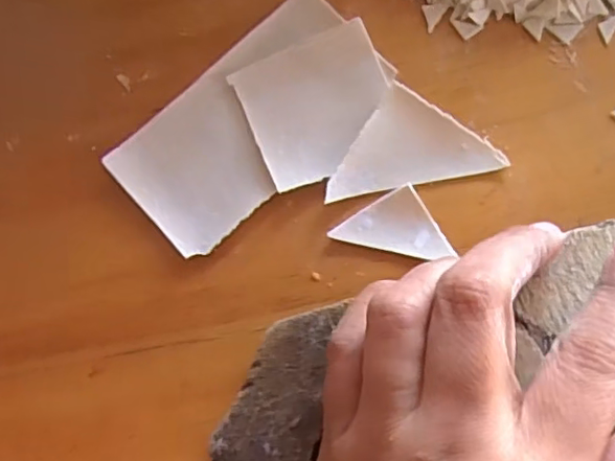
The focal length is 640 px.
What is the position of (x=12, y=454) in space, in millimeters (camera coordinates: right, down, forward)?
(-101, 76, 225)

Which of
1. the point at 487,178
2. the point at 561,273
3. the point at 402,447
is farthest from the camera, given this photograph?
the point at 487,178

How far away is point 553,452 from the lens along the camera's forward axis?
0.494 feet

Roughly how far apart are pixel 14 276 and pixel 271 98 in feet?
0.36

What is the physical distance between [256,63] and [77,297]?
10.4 cm

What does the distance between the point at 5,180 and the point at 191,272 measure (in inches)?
3.02

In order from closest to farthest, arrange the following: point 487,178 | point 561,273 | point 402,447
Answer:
point 402,447 < point 561,273 < point 487,178

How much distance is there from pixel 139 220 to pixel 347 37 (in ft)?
0.32

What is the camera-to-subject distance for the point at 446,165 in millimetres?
220

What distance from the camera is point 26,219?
0.24m

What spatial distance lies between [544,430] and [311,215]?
0.342ft

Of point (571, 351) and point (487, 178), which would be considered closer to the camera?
point (571, 351)

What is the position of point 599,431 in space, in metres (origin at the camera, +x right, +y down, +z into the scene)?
(0.073, 0.050, 0.154)

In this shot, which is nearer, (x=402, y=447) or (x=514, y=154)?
(x=402, y=447)

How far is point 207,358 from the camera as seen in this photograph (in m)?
0.22

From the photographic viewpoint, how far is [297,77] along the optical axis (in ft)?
0.76

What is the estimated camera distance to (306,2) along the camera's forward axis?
0.23m

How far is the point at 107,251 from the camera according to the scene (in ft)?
0.76

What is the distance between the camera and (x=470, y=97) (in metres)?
0.22

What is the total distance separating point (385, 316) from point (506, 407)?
0.04m

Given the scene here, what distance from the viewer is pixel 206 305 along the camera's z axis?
0.23m

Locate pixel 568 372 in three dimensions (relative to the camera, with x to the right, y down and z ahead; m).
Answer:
(0.067, 0.037, 0.160)
